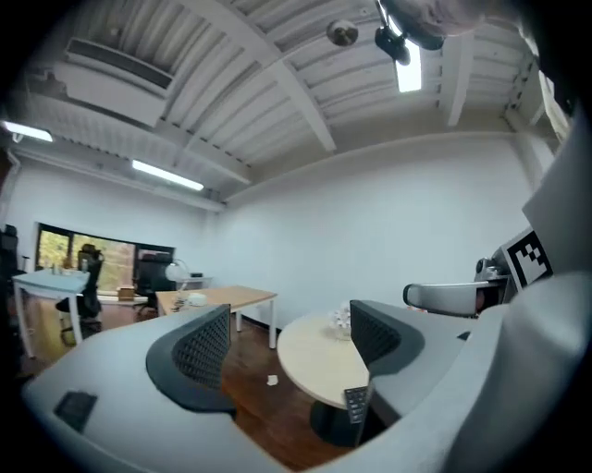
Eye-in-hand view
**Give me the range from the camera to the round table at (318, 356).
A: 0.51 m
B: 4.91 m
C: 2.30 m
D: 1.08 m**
A

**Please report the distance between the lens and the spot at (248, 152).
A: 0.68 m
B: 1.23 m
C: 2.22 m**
C

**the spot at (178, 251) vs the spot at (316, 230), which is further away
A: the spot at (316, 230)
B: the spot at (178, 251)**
B

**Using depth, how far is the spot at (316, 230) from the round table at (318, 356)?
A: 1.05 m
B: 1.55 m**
B

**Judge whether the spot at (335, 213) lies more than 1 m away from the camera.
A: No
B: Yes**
B

